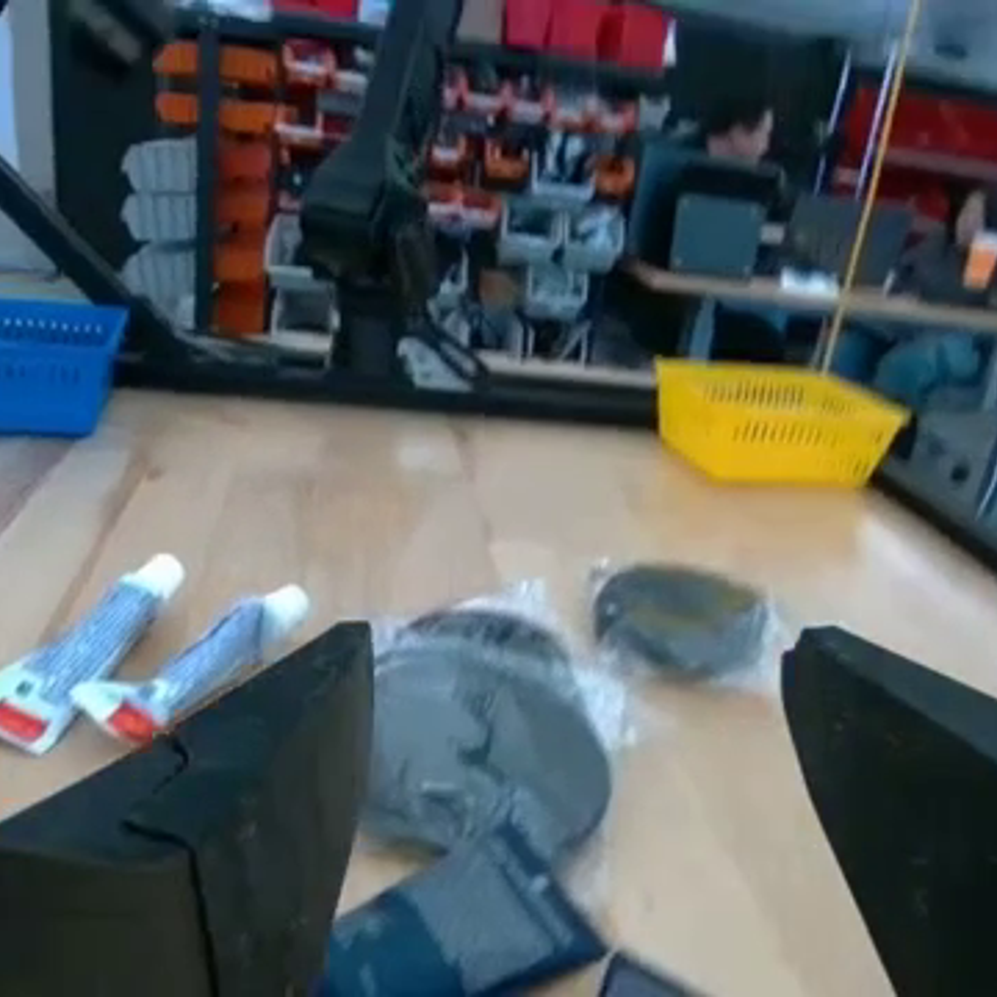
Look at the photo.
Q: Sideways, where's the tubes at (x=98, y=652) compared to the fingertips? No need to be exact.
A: left: 0.15 metres
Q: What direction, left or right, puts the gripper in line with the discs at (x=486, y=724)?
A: left
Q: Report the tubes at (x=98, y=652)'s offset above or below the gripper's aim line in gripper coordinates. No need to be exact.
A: down: 0.11 metres
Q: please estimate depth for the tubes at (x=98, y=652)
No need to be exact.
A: approx. 0.32 metres
